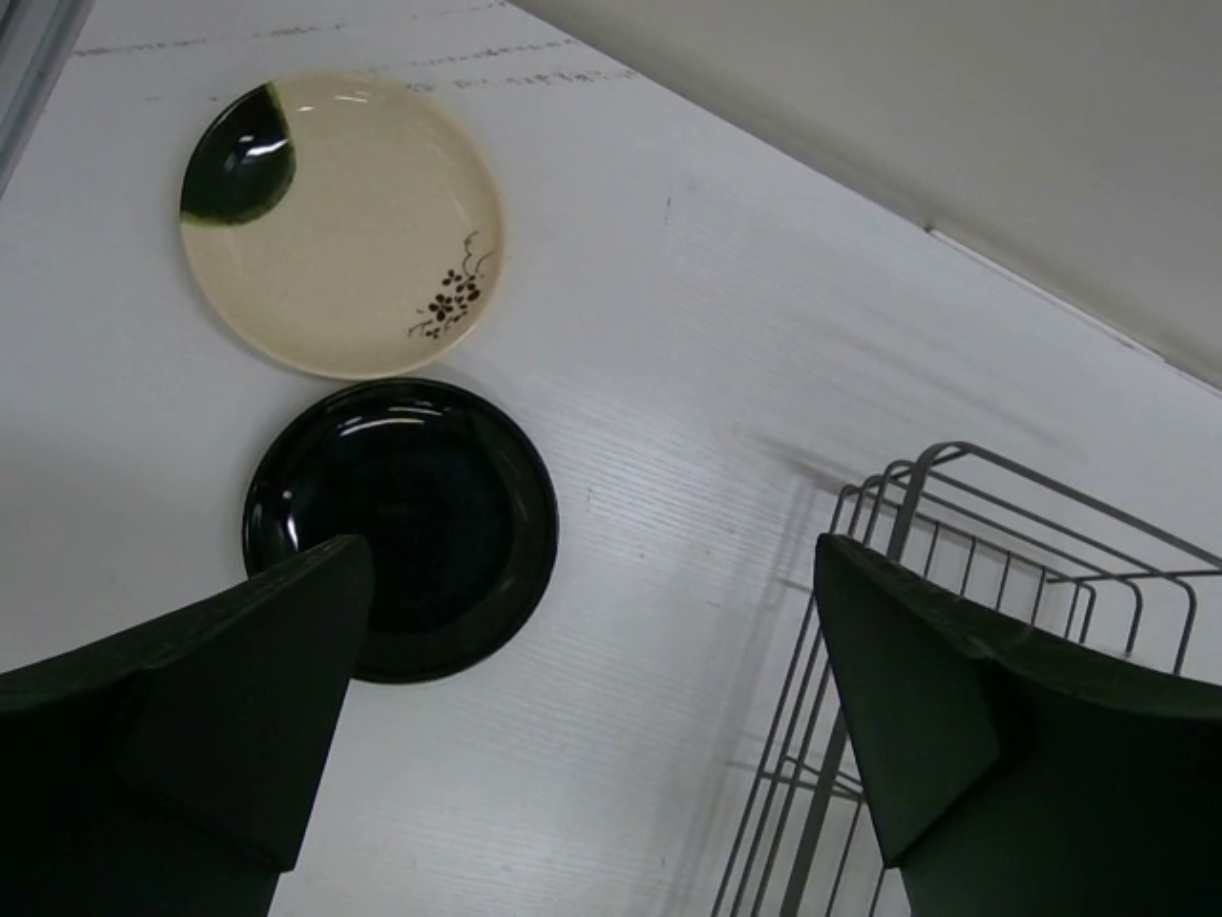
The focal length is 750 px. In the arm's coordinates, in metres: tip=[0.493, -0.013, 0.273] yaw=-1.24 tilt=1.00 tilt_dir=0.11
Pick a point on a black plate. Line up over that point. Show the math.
Black plate: pixel (413, 467)
Going straight down, the gripper lands at: (453, 535)
Offset right in the picture ≈ -0.020 m
Offset up in the picture ≈ 0.034 m
Picture right, in the arm's axes = (cos(yaw), sin(yaw)) = (cos(-1.24), sin(-1.24)) = (0.325, -0.946)
Picture up, in the arm's axes = (-sin(yaw), cos(yaw)) = (0.946, 0.325)
Move = offset right × picture right + offset up × picture up = -0.020 × (0.325, -0.946) + 0.034 × (0.946, 0.325) = (0.026, 0.030) m
Target = tip + move = (0.493, -0.013) + (0.026, 0.030) = (0.519, 0.017) m
Distance to move = √(0.026² + 0.030²) = 0.040 m
Lined up before moving (within 0.02 m)? 0.040 ≥ 0.02, so no
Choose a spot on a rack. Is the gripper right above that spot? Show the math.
Rack: pixel (986, 526)
Going straight down, the gripper lands at: (453, 535)
Offset right in the picture ≈ 0.349 m
Offset up in the picture ≈ 0.000 m
Picture right, in the arm's axes = (cos(yaw), sin(yaw)) = (cos(-1.24), sin(-1.24)) = (0.325, -0.946)
Picture up, in the arm's axes = (-sin(yaw), cos(yaw)) = (0.946, 0.325)
Move = offset right × picture right + offset up × picture up = 0.349 × (0.325, -0.946) + 0.000 × (0.946, 0.325) = (0.113, -0.330) m
Target = tip + move = (0.493, -0.013) + (0.113, -0.330) = (0.606, -0.343) m
Distance to move = √(0.113² + (-0.330)²) = 0.349 m
Lined up (within 0.02 m)? 0.349 ≥ 0.02, so no
